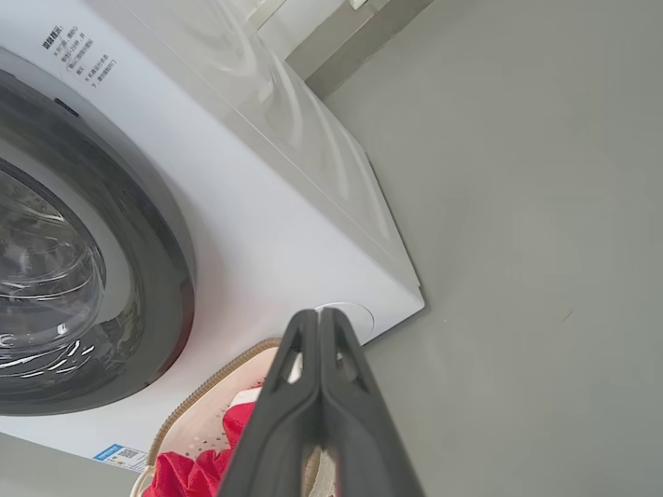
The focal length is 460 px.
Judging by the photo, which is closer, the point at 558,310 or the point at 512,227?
the point at 558,310

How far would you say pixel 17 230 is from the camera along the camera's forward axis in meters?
0.419

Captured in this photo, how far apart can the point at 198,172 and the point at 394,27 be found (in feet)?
2.548

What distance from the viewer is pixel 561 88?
60.7cm

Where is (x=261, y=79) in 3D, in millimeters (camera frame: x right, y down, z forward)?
(-79, -193, 522)

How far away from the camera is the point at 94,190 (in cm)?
34.2

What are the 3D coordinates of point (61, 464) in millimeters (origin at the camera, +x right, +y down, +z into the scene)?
(-600, 484, 978)

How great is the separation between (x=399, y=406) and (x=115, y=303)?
0.321 m

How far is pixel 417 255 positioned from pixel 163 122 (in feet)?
1.218

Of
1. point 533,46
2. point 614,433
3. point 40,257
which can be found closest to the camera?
point 614,433

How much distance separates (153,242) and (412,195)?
16.26 inches

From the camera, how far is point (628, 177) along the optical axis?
0.476m

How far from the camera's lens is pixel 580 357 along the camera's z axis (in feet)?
1.355

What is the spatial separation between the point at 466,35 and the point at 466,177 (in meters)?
0.350

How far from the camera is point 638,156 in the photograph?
1.579ft

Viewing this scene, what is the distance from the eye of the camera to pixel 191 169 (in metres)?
0.383

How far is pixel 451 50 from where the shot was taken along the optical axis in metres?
0.835

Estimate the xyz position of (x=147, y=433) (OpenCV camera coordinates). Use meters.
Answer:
(-0.263, 0.268, 0.646)

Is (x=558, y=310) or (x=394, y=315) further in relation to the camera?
(x=394, y=315)

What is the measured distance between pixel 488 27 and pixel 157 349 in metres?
0.743

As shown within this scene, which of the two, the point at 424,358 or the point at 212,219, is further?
the point at 424,358

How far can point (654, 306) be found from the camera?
1.301 feet

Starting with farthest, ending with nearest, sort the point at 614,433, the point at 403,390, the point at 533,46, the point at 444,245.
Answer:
the point at 533,46 → the point at 444,245 → the point at 403,390 → the point at 614,433
